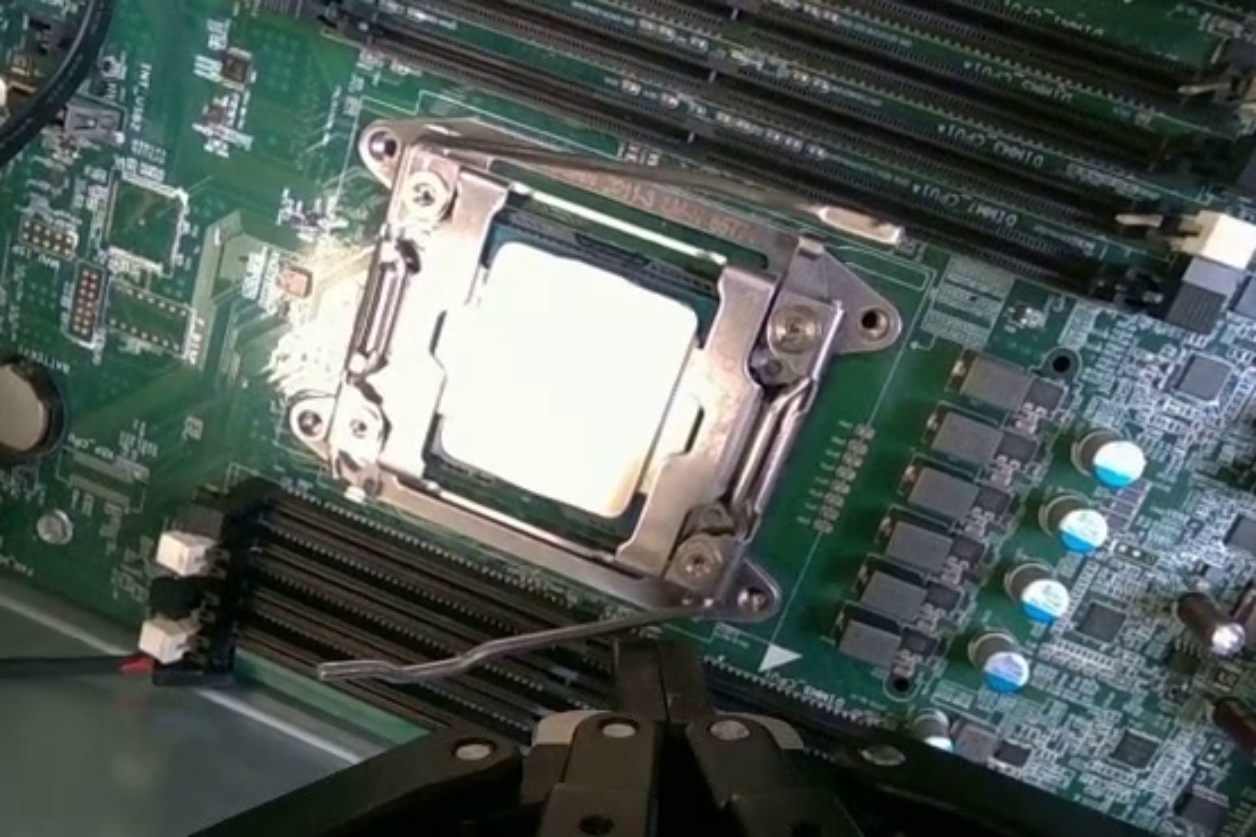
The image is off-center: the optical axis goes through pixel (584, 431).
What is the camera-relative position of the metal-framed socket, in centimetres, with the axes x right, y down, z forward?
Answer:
[3.8, -1.9, 15.1]
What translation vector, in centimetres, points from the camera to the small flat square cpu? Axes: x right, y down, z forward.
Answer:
[-0.6, -1.0, 16.0]
